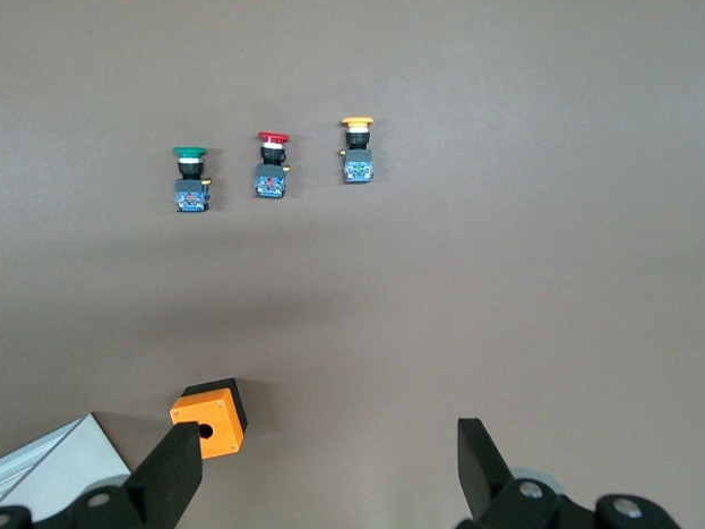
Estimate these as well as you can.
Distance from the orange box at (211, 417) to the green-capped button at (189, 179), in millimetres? 303 mm
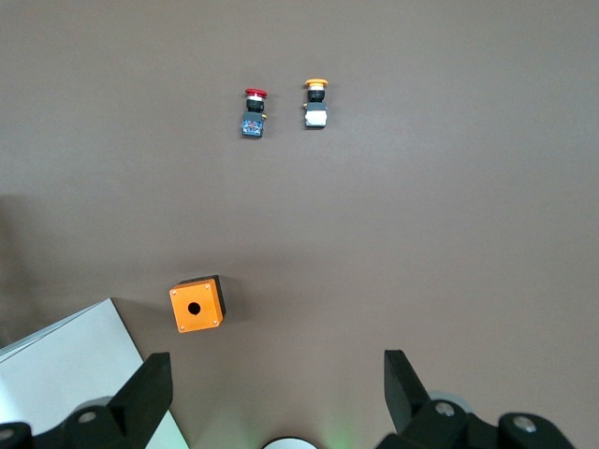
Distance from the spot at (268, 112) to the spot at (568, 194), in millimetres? 567 mm
